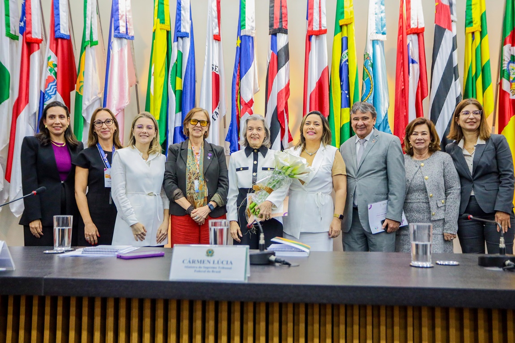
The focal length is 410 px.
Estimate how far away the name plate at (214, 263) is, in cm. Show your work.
Opposite edges: (171, 262), (249, 264)
Real size across the view ≈ 23.5 cm
Apparent size = √((249 - 171)² + (264 - 262)²) = 78 px
Distance = focal length × real size / apparent size = 410 × 23.5 / 78 = 123.5 cm
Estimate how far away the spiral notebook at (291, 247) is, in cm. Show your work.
Opposite edges: (269, 245), (309, 253)
Real size across the view ≈ 17.4 cm
Apparent size = √((309 - 269)² + (253 - 245)²) = 41 px
Distance = focal length × real size / apparent size = 410 × 17.4 / 41 = 174.0 cm
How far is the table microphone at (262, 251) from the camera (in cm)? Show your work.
Opposite edges: (258, 221), (260, 265)
Real size across the view ≈ 15.7 cm
Apparent size = √((260 - 258)² + (265 - 221)²) = 44 px
Distance = focal length × real size / apparent size = 410 × 15.7 / 44 = 146.3 cm
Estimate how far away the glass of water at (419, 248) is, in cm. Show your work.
Opposite edges: (421, 222), (421, 267)
Real size across the view ≈ 16.1 cm
Apparent size = 267 - 222 = 45 px
Distance = focal length × real size / apparent size = 410 × 16.1 / 45 = 146.7 cm
